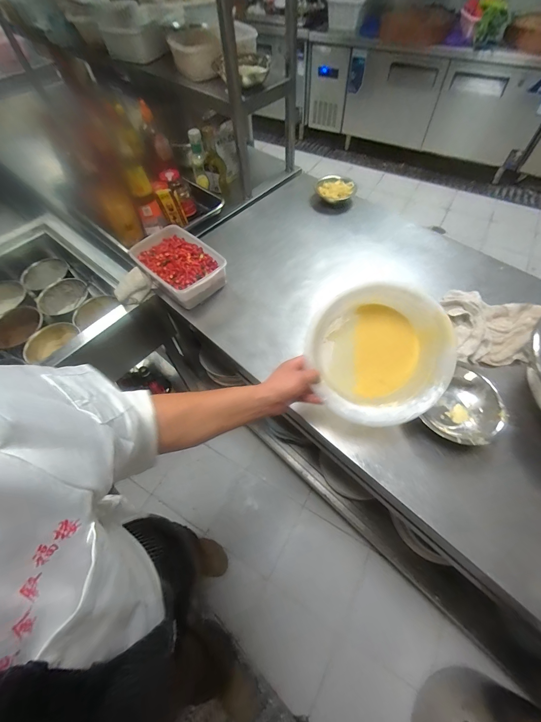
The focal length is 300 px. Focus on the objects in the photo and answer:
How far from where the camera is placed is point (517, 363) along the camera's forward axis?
2.340 ft

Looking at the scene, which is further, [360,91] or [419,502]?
[360,91]

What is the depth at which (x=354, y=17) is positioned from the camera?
4.864ft

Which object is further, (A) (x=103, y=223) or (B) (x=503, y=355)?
(A) (x=103, y=223)

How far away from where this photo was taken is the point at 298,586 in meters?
1.124

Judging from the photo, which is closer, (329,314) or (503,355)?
(329,314)

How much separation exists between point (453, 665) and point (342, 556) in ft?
1.377

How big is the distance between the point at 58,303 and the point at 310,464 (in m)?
0.986

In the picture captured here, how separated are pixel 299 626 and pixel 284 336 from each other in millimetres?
1023

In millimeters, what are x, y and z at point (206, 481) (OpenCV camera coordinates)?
(-278, 522, 1314)

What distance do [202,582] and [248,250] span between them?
1158 millimetres

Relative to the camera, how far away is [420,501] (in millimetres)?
590

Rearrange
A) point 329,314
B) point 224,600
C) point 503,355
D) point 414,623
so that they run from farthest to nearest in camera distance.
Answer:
point 224,600, point 414,623, point 503,355, point 329,314

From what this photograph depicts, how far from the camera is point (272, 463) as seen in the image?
1.335 meters

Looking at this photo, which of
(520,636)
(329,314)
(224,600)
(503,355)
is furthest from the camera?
(224,600)

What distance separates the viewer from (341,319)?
634 mm

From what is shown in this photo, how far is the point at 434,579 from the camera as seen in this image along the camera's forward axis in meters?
0.989

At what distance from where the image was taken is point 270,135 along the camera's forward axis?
6.673ft

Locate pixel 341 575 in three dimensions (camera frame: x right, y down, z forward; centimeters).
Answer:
(26.1, 78.4, 111.1)

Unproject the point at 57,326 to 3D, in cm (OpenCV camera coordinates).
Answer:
(-58.0, -9.5, 82.7)

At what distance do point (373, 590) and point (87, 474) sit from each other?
120.4 centimetres

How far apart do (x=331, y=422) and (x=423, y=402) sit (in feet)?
0.691

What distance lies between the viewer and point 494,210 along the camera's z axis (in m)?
1.807
